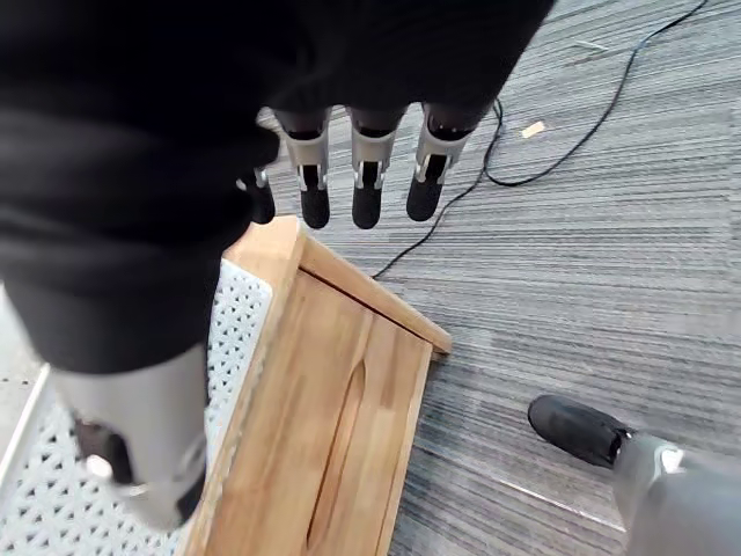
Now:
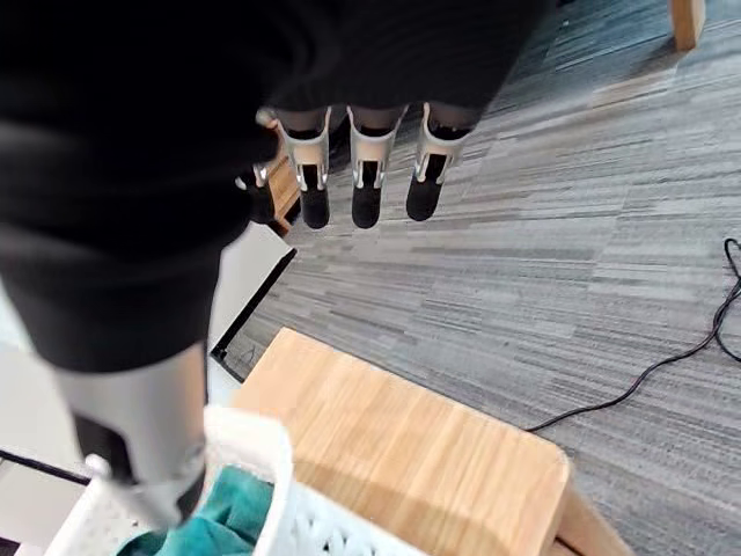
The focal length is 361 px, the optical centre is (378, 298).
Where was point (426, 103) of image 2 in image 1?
on the gripper
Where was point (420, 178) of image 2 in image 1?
on the gripper
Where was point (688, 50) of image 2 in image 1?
out of view
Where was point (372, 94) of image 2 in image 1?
on the gripper
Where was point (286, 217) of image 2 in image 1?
hidden
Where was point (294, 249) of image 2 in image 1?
hidden
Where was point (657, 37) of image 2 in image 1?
out of view
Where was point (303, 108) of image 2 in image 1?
on the gripper
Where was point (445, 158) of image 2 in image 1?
on the gripper
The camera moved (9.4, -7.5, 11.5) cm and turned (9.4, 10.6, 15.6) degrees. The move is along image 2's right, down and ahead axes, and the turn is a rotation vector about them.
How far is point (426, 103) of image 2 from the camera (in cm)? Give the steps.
Match in image 1: it moves with the camera, so can't triangulate
Depth ≈ 7.1 cm
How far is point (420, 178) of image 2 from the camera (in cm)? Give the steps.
Match in image 1: it moves with the camera, so can't triangulate
Depth ≈ 18.2 cm
